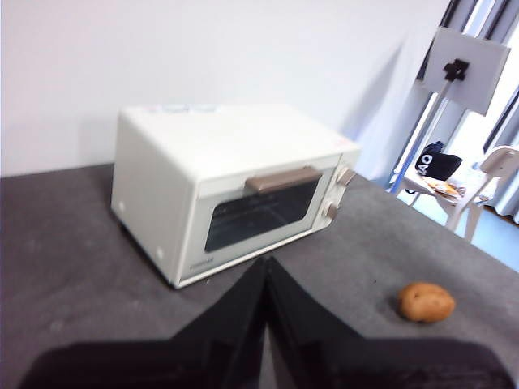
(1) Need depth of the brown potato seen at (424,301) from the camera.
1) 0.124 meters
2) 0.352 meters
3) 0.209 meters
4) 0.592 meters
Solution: 4
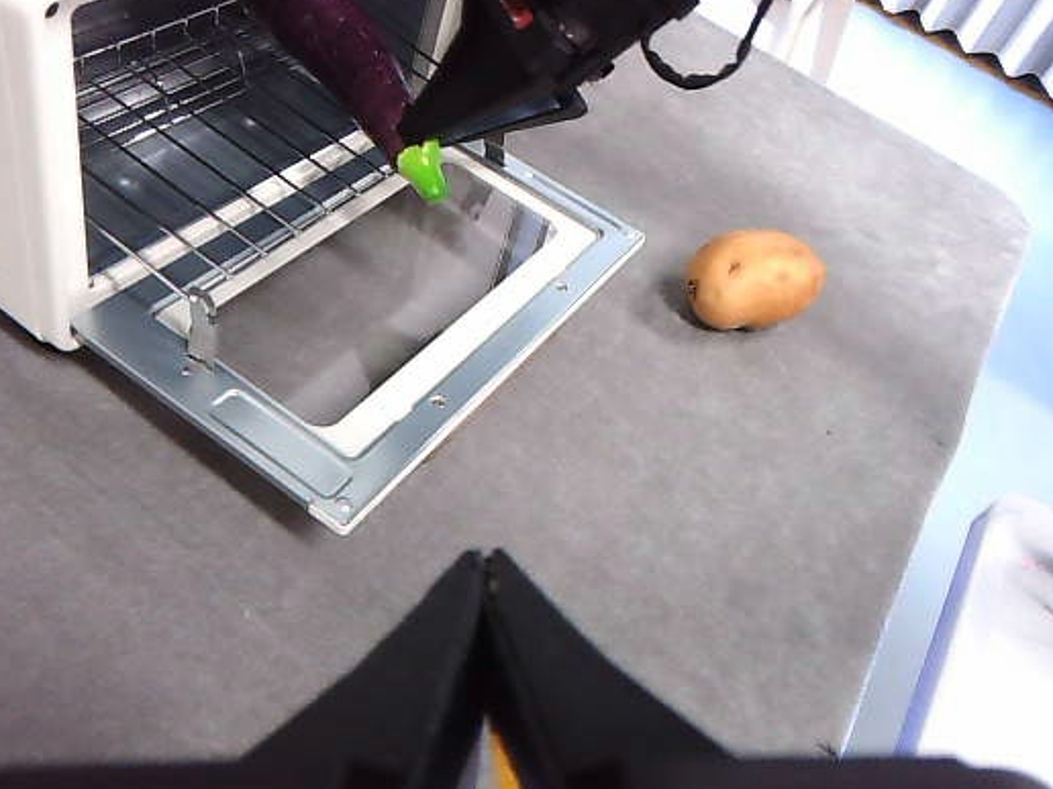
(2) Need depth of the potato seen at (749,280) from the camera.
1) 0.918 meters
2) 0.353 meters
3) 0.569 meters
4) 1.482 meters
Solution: 3
